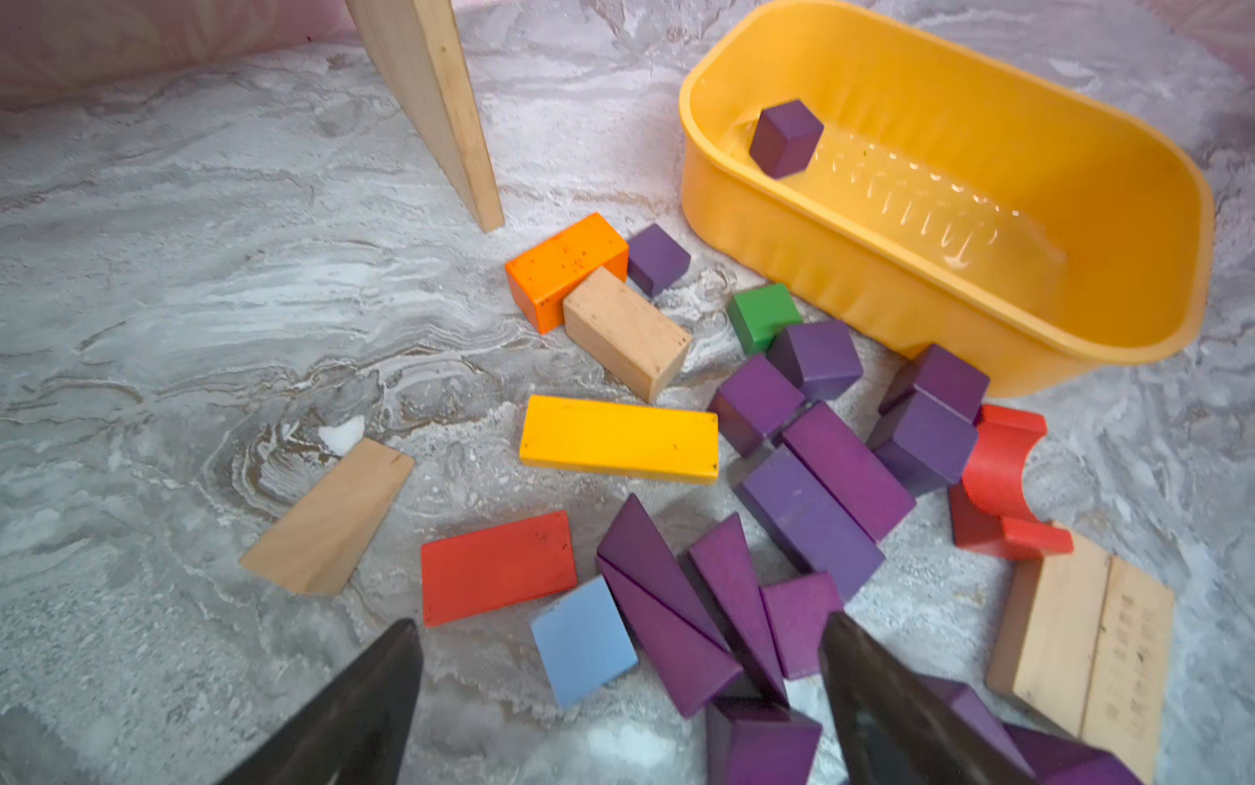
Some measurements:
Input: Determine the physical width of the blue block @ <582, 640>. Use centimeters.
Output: I'd put it at 3.0 centimeters.
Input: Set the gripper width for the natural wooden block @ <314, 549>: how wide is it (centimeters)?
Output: 3.2 centimeters wide.
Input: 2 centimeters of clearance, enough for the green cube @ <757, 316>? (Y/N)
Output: N
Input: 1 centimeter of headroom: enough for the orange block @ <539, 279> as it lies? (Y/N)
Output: N
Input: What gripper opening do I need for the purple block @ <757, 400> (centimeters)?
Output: About 3.8 centimeters.
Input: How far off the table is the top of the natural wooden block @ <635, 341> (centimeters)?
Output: Its top is 3.0 centimeters up.
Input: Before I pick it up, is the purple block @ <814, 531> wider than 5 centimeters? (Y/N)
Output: N
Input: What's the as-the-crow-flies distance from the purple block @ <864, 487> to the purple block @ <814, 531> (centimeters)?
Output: Close to 3.3 centimeters.
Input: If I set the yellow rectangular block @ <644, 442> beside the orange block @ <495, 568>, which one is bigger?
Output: Larger one: the yellow rectangular block.
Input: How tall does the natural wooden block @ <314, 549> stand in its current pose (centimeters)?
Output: It stands 2.6 centimeters high.
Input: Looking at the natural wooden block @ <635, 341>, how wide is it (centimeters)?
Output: About 3.7 centimeters, judging by the image.
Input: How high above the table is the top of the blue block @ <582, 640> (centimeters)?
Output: It reaches 3.0 centimeters.
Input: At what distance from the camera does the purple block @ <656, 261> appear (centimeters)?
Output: Its depth is about 24.5 centimeters.
